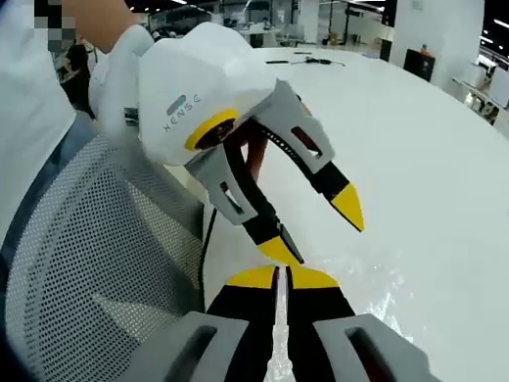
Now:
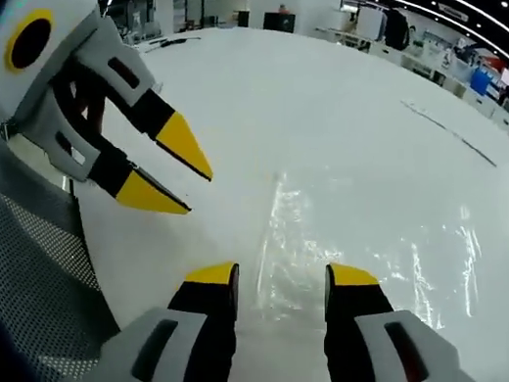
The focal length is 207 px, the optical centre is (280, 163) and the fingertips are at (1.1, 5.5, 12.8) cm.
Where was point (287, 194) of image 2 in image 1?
[389, 272]
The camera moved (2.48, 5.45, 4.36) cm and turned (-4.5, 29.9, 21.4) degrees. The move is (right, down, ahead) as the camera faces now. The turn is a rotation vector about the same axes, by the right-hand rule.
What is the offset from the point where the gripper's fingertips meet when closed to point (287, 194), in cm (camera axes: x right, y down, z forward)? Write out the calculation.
Match in image 1: (389, 272)
Lens distortion: too large to triangulate
Depth by eye ~ 19.1 cm
Right of the camera = (x - centre x) * depth / focal length = (287 - 280) * 19.1 / 207 = 0.6 cm
Down from the camera = (y - centre y) * depth / focal length = (194 - 163) * 19.1 / 207 = 2.9 cm
Offset = (right, down, depth) - fingertips = (0.6, 2.9, 19.1) - (1.1, 5.5, 12.8) = (-0.5, -2.6, 6.3) cm
Would the fingertips close on that exact spot? no
